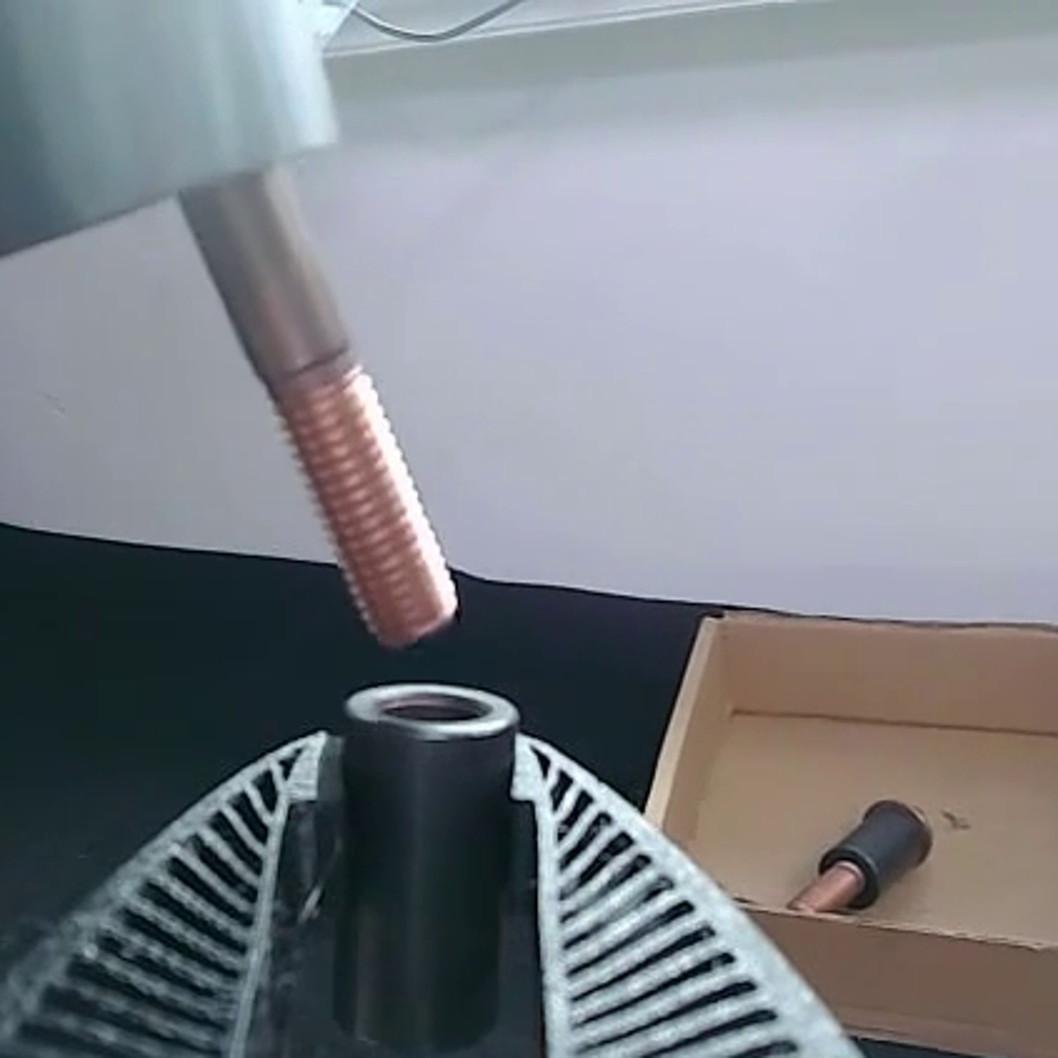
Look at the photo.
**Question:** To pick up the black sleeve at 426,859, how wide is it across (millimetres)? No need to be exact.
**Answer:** In reality, the black sleeve at 426,859 is 19 millimeters wide.

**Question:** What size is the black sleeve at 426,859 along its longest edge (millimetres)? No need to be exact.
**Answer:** Measured end to end, the black sleeve at 426,859 is approximately 41 millimeters.

